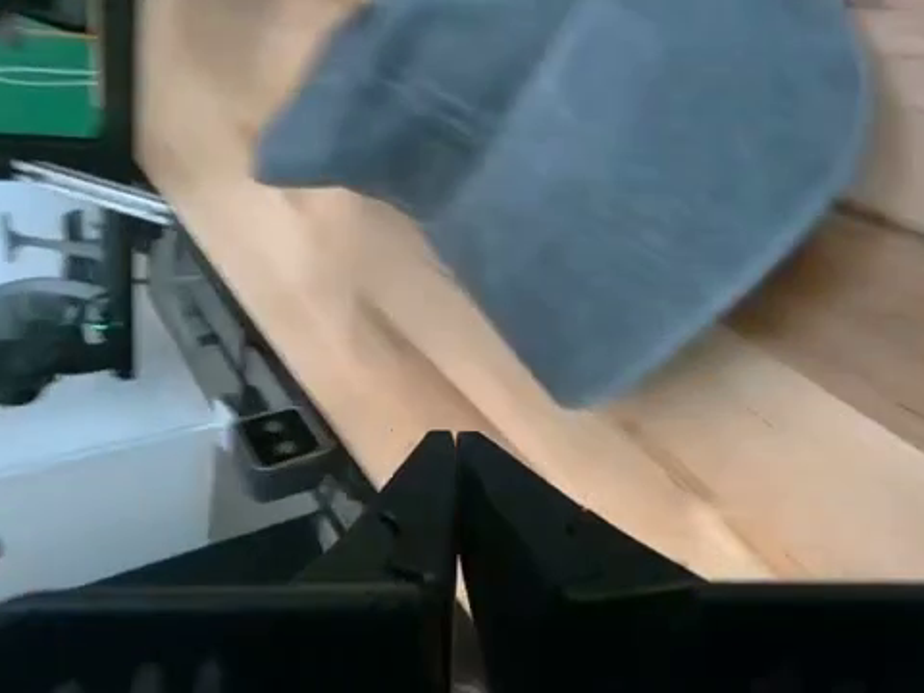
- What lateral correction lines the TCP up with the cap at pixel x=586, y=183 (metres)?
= right: 0.033
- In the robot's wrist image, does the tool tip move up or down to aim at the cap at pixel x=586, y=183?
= up
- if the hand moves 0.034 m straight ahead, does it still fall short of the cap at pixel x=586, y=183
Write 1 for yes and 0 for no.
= 1
